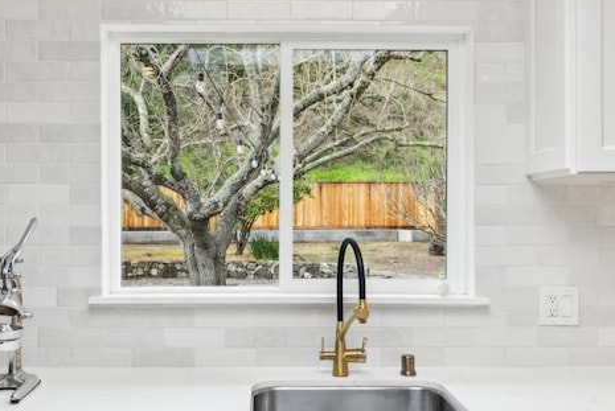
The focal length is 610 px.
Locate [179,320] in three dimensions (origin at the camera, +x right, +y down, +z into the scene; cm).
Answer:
(-43, 38, 201)

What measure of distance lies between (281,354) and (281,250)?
1.17 feet

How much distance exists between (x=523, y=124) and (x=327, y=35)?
0.72 m

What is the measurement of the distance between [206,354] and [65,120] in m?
0.91

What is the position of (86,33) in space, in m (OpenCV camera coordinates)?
(-0.73, -0.57, 2.01)

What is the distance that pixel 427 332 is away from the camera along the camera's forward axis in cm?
205

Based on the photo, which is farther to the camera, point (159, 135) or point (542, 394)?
point (159, 135)

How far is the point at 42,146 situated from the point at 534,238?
166 centimetres

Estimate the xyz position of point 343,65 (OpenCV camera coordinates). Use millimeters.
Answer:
(123, -490, 2168)

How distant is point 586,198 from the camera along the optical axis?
2.08m

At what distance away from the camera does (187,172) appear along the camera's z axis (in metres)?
2.14

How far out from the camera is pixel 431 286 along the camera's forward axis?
84.9 inches

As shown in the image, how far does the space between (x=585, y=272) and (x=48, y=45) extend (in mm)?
1933

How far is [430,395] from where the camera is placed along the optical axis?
1898 millimetres

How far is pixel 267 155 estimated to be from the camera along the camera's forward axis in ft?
7.08

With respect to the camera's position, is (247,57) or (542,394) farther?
(247,57)

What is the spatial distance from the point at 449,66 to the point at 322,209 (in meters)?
0.66

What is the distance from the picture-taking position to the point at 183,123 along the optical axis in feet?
7.05

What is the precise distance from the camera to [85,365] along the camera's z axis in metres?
1.98

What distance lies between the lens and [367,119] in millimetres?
2173
